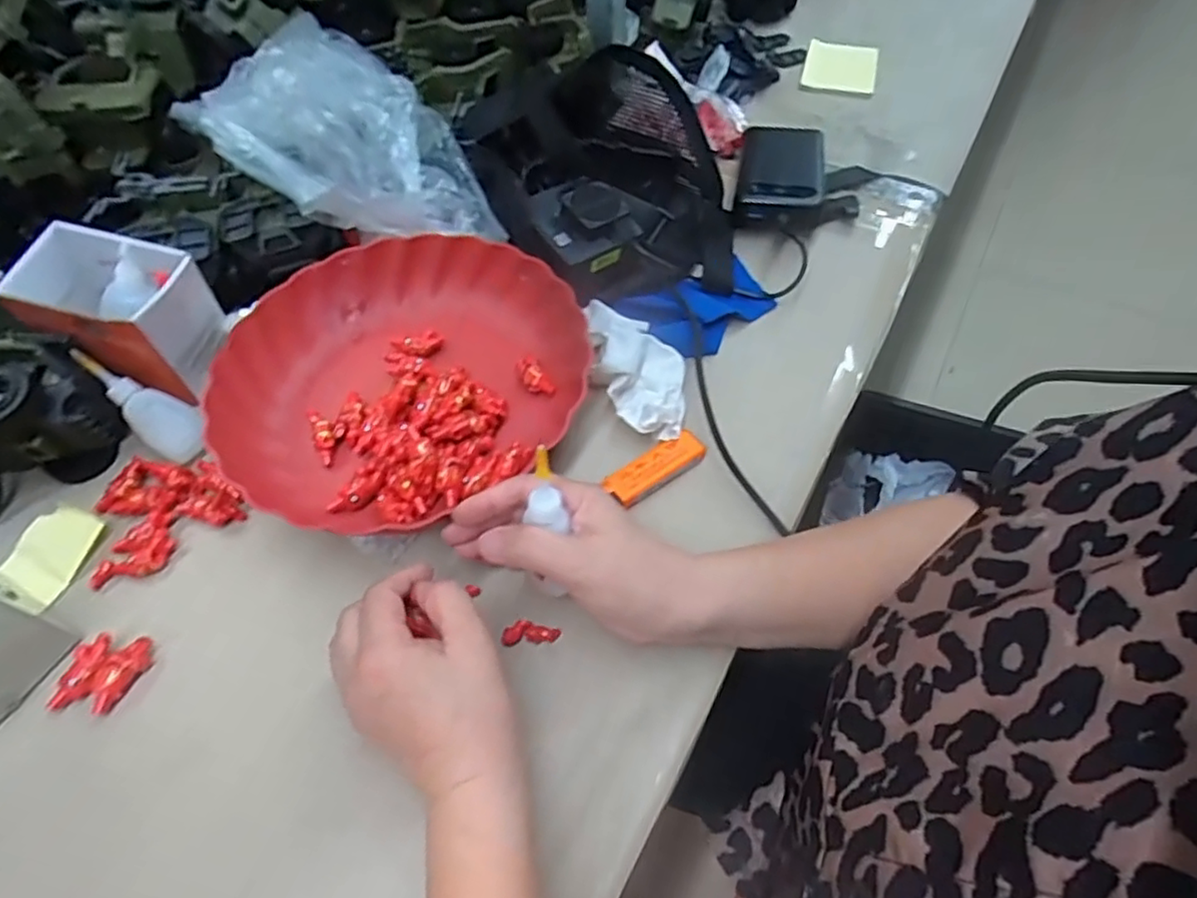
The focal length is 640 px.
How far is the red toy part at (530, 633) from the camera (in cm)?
36.1
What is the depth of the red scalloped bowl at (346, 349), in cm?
44.7
